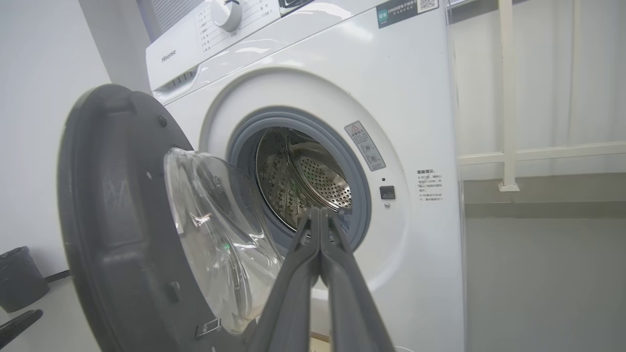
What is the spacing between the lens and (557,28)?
2.373 feet

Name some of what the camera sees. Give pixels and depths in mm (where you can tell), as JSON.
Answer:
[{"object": "dark bin", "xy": [19, 278]}, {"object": "steel drum", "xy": [303, 176], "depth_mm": 809}]

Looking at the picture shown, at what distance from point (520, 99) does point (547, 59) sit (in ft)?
0.482

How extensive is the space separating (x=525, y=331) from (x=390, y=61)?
2.201ft

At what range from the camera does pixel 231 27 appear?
1.253 feet

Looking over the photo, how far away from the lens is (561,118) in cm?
80.8

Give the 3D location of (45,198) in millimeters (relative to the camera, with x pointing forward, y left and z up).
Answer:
(1305, 1530, -139)

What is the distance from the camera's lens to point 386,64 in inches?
11.58

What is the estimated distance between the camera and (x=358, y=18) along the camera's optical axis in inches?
11.56

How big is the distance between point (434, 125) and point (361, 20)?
0.159 m

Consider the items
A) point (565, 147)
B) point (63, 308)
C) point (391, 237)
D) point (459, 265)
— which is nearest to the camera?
point (459, 265)

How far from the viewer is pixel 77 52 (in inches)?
48.30

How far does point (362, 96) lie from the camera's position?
320 millimetres

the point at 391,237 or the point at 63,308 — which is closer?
the point at 391,237

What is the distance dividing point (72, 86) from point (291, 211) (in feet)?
4.833

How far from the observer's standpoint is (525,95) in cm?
83.5

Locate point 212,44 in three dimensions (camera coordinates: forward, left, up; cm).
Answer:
(42.1, 17.6, 23.2)

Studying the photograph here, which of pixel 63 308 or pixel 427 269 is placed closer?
pixel 427 269
